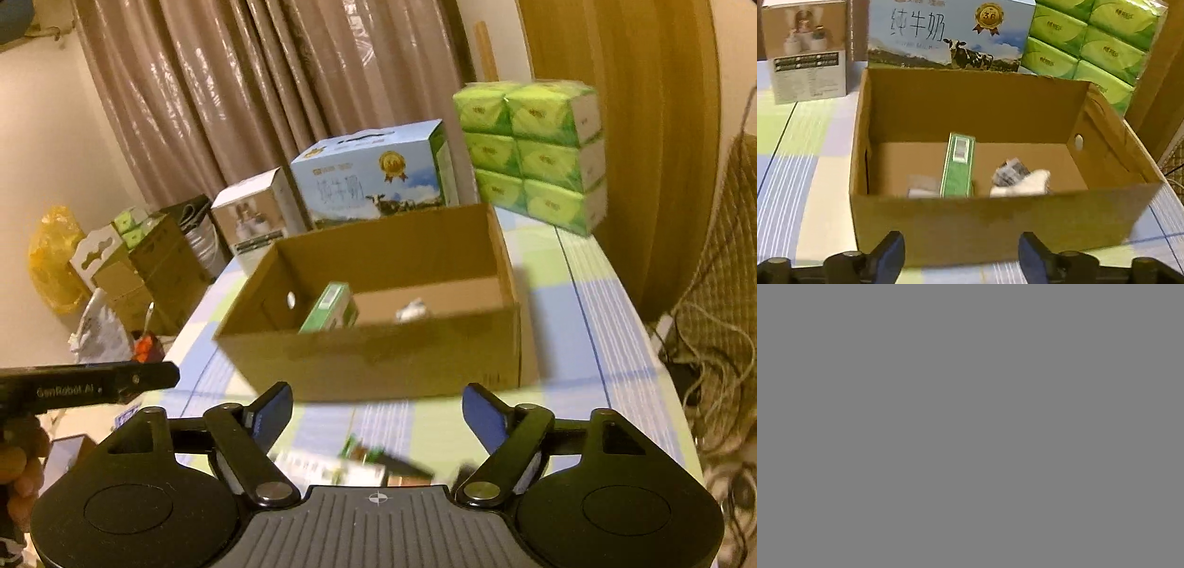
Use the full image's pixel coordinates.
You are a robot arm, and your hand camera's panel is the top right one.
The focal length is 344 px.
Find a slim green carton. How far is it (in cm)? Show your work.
Pixel: (958, 164)
Edge pixels: (943, 165), (972, 166)
Apparent size = sqrt((972 - 943)^2 + (166 - 165)^2) = 29 px
Physical size: about 3.1 cm
Depth = focal length * physical size / apparent size = 344 * 3.1 / 29 = 36.8 cm
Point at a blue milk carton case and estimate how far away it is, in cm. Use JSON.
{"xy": [948, 20], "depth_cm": 53.0}
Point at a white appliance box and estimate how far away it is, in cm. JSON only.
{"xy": [807, 40], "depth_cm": 47.2}
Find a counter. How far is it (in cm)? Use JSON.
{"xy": [757, 185], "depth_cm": 40.1}
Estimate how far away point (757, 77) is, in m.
0.57
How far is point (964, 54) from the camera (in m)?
0.57
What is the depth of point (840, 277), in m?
0.09
